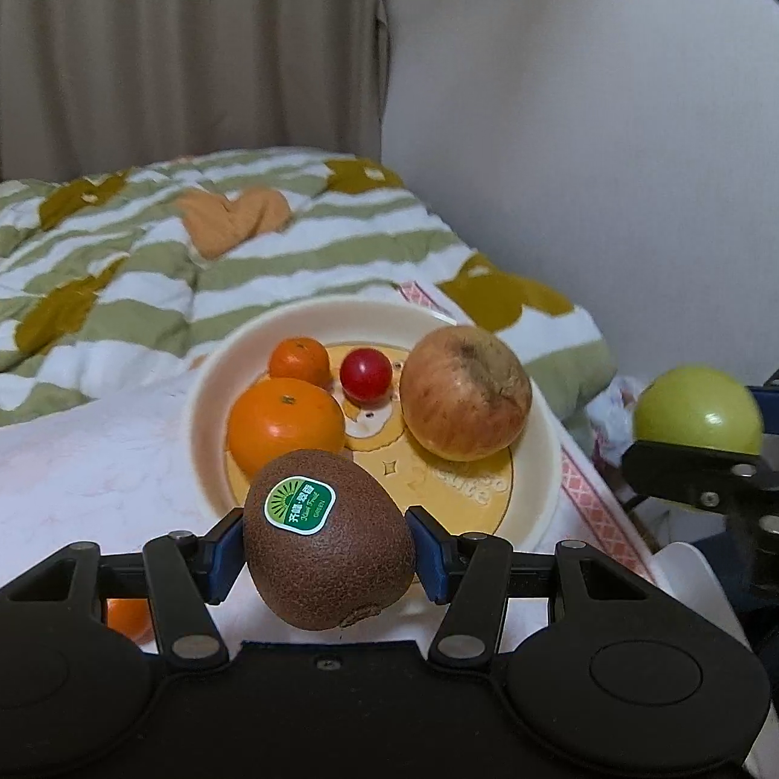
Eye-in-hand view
From the camera's viewpoint, the farther of the striped quilt at 58,298 and the cherry tomato at 367,372 is the striped quilt.
The brown kiwi at 333,575 is roughly 5 cm across.
The brown kiwi at 333,575 is at a depth of 12 cm.
